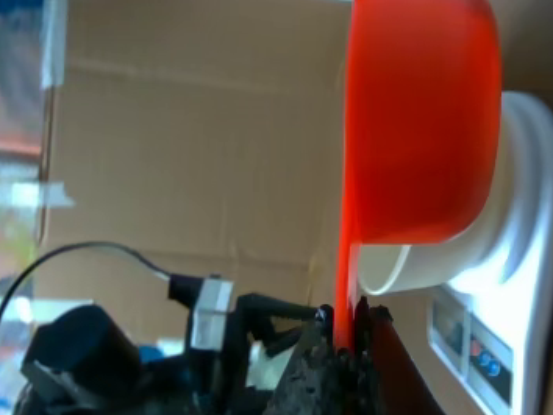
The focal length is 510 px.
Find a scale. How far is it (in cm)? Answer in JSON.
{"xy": [492, 303], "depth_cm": 34.1}
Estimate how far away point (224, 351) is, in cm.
40.5
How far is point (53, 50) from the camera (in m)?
1.047
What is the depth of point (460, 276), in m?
0.348
